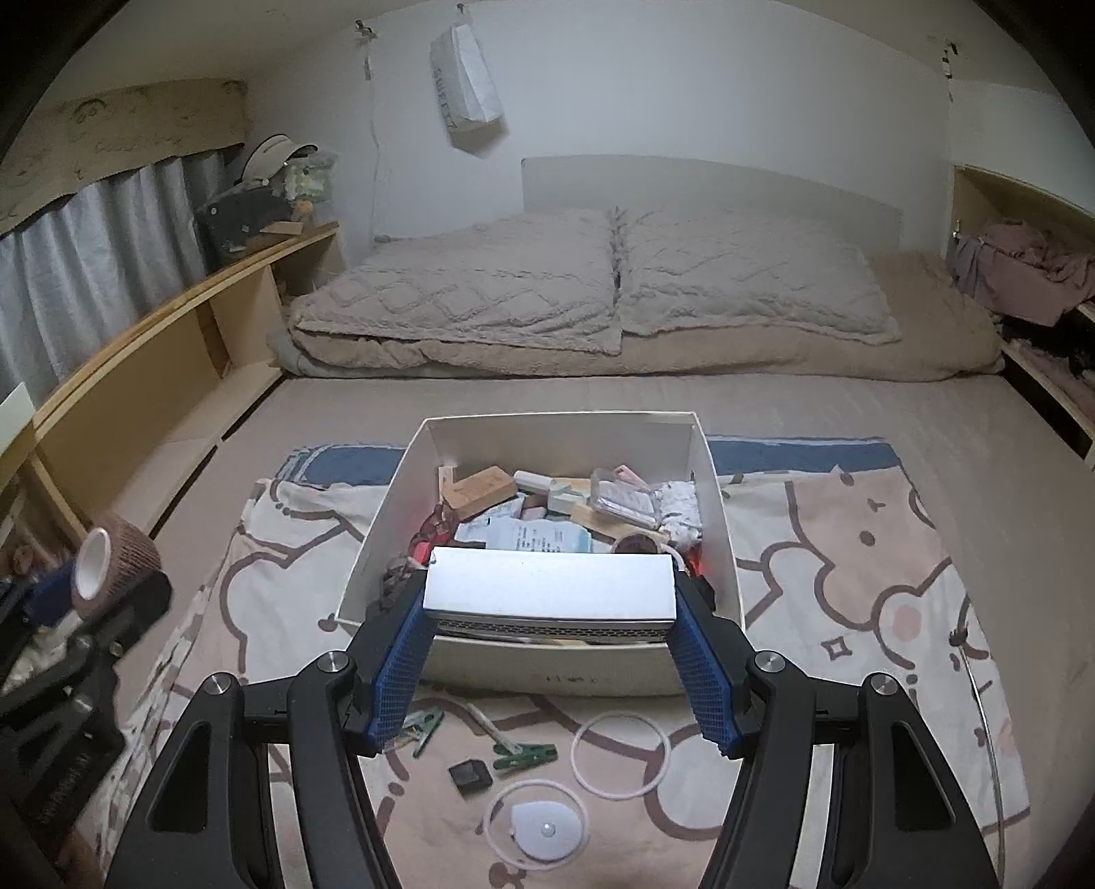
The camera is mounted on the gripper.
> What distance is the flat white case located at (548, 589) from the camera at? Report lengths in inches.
3.9in
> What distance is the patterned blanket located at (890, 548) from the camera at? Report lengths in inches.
15.1in
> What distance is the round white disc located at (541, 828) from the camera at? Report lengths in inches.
8.8in
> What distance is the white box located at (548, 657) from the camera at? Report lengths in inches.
10.4in
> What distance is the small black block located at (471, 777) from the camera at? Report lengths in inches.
10.0in
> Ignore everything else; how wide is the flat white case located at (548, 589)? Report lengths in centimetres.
2.2cm
